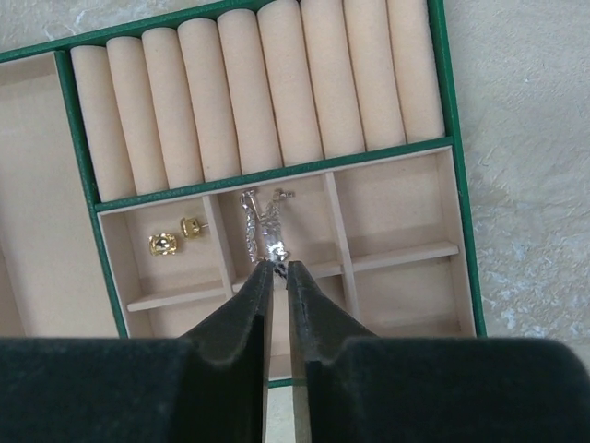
**Question:** Now determine: the spot at (478, 41) or the spot at (498, 381), which is farther from the camera?
**Answer:** The spot at (478, 41)

**Question:** Camera distance of the spot at (65, 315) (cm)? Round it. Write numbers in words.
**Answer:** Nineteen centimetres

**Question:** Compute the depth of the spot at (417, 252) in camera coordinates. Use cm. Round it. Write numbers in words.
**Answer:** Sixteen centimetres

**Question:** In this picture, how far from the camera is the spot at (96, 146) (cm)? Round it. Write numbers in words.
**Answer:** Sixteen centimetres

